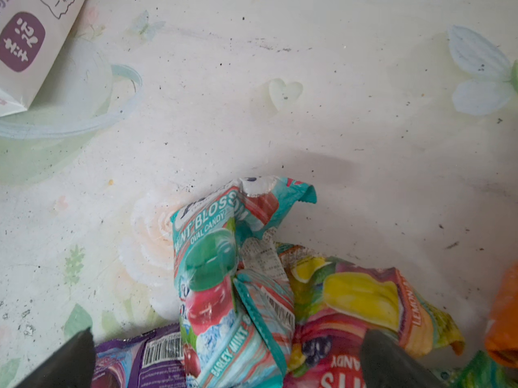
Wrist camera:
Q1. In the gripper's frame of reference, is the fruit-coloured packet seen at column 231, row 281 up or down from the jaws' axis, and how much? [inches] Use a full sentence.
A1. For the arm to point straight at the fruit-coloured packet seen at column 231, row 281, its up/down shift in the tool frame is 0.8 in down.

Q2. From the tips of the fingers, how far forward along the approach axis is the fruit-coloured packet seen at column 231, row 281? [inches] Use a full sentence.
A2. Moving straight along its axis, the tool tip reaches the level of the fruit-coloured packet seen at column 231, row 281 after 1.9 in.

